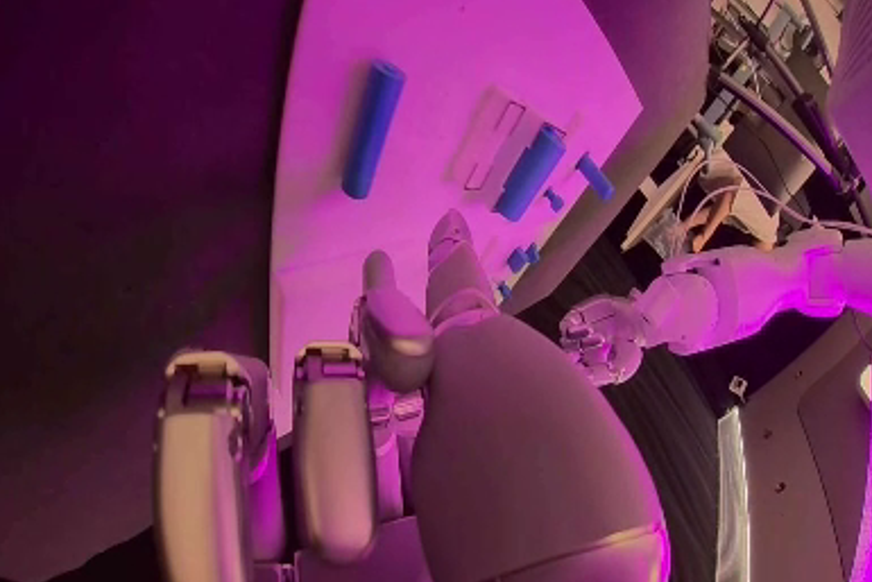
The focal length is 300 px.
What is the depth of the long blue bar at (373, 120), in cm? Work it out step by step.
Real span ≈ 5.0 cm
Edges: (351, 197), (390, 65)
Span in pixels = √((390 − 351)² + (197 − 65)²) = 138 px
Depth = focal length × real span / span in pixels = 300 × 5.0 / 138 = 10.9 cm
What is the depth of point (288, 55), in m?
0.082
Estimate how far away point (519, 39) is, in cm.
13.3
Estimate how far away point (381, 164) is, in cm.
14.6
